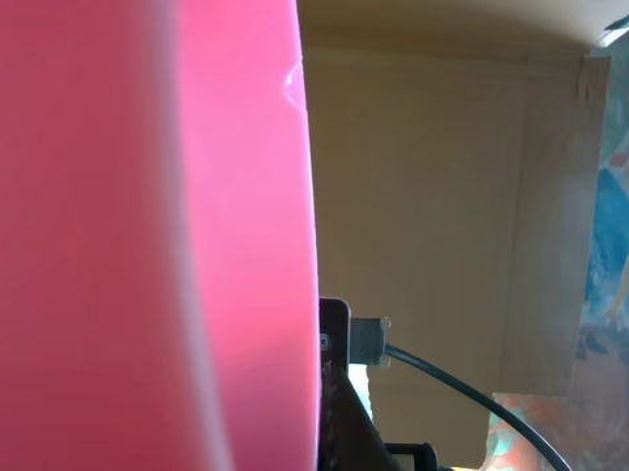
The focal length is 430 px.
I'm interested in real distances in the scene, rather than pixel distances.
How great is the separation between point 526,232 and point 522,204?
52 millimetres

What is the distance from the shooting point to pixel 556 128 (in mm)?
753

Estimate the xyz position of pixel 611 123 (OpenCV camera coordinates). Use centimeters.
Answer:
(156.9, -59.2, 220.9)

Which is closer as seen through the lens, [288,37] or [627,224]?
[288,37]

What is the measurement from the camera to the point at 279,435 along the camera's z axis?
0.209ft

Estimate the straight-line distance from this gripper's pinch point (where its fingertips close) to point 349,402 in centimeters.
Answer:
2.3

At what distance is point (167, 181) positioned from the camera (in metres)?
0.062

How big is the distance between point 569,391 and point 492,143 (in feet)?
1.651

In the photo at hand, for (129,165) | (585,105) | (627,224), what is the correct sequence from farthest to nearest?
(627,224) > (585,105) > (129,165)

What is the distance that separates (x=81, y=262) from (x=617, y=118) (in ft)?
9.075

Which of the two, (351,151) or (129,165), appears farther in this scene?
(351,151)

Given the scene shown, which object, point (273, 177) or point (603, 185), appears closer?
point (273, 177)

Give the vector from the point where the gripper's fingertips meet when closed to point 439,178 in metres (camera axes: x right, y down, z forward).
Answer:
(0.230, -0.139, 0.684)

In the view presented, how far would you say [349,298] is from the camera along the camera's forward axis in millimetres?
814

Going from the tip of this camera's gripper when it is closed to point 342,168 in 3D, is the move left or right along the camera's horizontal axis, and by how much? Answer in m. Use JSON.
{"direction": "right", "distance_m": 0.052}

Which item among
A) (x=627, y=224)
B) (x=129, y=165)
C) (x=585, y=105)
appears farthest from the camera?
(x=627, y=224)

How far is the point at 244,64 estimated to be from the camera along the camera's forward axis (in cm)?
6.7

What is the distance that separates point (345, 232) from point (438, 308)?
0.753 ft

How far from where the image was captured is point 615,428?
2251 millimetres

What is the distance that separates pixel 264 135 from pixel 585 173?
33.51 inches

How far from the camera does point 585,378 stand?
2.273m

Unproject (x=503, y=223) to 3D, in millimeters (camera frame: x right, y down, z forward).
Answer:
(350, -23, 780)

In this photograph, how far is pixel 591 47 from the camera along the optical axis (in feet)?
2.357

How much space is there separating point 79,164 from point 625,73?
2.828m

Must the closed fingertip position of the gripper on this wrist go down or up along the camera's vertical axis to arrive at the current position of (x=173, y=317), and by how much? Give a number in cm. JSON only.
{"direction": "up", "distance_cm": 2.2}

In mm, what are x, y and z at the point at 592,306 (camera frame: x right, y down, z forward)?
(1506, 386, 2261)

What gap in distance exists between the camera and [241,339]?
0.218ft
